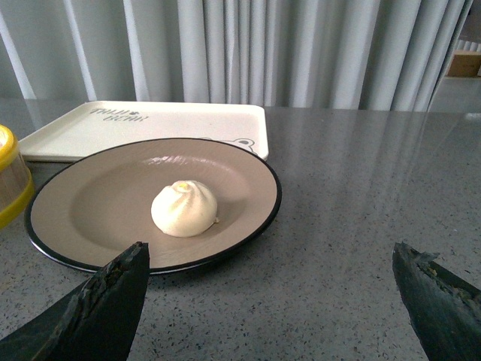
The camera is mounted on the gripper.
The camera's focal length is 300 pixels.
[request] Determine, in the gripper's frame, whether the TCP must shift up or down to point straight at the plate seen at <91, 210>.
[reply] Move down.
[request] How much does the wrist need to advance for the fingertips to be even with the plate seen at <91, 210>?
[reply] 15.9 centimeters in the pointing direction.
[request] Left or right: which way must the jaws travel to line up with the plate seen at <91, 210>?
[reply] Left, judging by the image.
